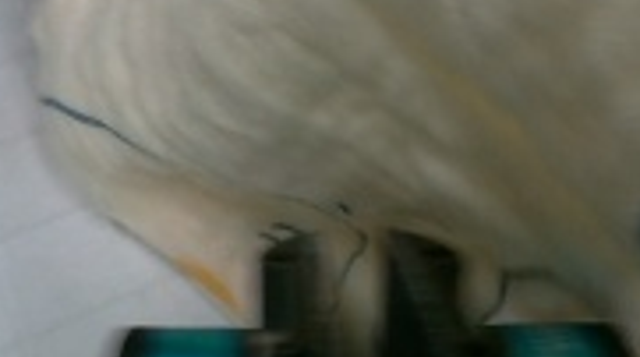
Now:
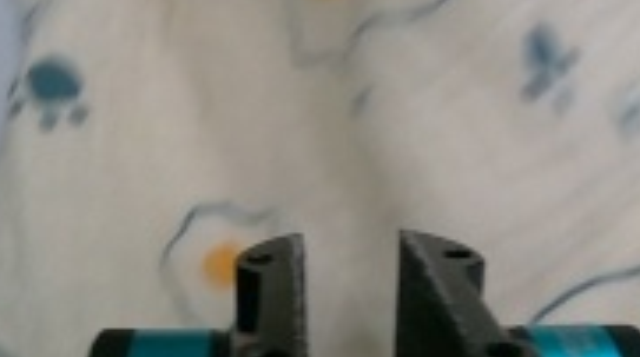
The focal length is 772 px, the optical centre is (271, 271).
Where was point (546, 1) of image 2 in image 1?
out of view
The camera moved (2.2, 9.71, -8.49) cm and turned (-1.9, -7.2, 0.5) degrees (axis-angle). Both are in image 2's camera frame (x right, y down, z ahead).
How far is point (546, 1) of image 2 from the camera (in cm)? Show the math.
In image 1: out of view, so can't triangulate
Depth by eye ≈ 17.3 cm
